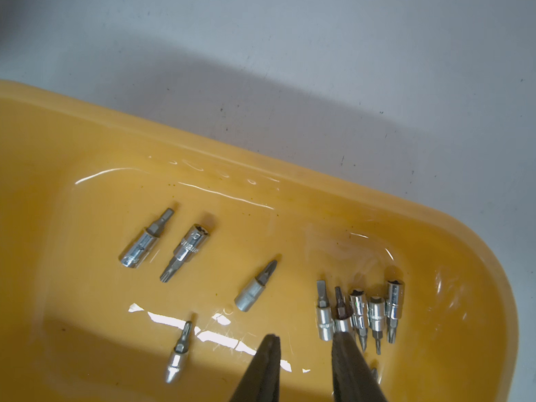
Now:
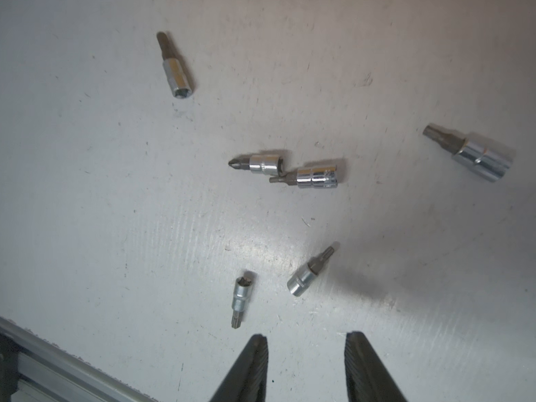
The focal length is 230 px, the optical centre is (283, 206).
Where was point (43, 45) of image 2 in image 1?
out of view
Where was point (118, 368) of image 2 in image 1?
out of view
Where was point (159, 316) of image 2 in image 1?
out of view
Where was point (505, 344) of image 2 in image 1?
out of view
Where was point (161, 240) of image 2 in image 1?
out of view
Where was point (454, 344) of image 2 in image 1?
out of view
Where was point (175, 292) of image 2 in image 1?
out of view
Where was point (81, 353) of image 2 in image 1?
out of view
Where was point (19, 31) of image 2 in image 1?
out of view
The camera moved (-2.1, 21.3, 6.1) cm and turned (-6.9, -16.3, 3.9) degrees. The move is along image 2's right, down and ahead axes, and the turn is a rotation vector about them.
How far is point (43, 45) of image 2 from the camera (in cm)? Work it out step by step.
Same point in image 1: out of view, so can't triangulate
Depth by eye ≈ 15.5 cm
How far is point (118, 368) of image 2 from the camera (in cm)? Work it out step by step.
Same point in image 1: out of view, so can't triangulate
Depth by eye ≈ 18.3 cm
